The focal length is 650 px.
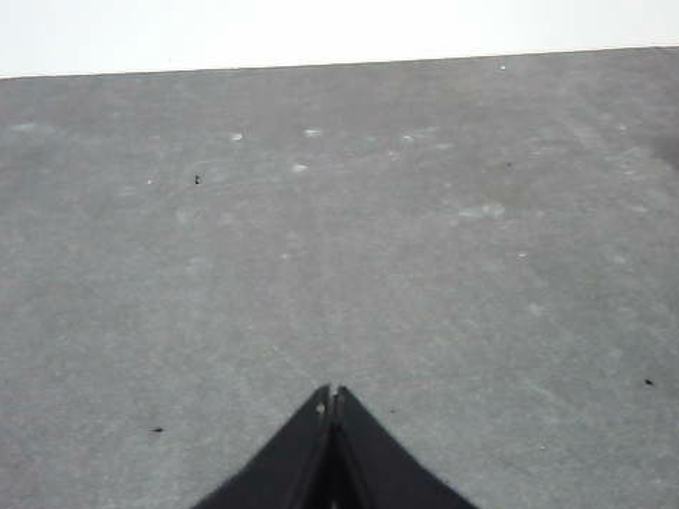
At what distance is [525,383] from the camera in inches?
11.67

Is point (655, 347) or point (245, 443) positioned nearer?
point (245, 443)

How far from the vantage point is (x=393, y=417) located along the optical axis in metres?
0.278

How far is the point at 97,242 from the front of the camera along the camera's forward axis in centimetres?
40.4

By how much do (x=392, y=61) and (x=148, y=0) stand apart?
25.9cm

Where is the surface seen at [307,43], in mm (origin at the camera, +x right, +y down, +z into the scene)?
(-35, -225, 707)

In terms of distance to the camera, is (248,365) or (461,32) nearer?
(248,365)

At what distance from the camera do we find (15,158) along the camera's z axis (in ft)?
1.684

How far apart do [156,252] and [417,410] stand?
0.196m

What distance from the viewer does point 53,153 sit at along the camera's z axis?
52.2cm

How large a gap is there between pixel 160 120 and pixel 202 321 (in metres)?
0.303

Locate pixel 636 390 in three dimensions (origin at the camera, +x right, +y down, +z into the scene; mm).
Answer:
(132, 61, 293)

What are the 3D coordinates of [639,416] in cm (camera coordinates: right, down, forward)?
(12.8, 6.9, 28.0)

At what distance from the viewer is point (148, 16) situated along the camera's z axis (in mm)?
673

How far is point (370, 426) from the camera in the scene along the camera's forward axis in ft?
0.360

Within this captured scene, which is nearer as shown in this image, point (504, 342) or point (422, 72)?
point (504, 342)

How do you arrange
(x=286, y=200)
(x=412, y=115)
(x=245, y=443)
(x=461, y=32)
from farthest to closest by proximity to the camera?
(x=461, y=32) → (x=412, y=115) → (x=286, y=200) → (x=245, y=443)

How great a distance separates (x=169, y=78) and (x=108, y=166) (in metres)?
0.213

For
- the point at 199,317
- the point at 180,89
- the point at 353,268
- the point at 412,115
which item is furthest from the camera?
the point at 180,89

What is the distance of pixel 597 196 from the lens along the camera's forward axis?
45.4 centimetres

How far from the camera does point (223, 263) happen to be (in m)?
0.383

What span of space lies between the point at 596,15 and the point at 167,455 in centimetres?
67.9

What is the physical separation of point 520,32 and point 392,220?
41.0 centimetres
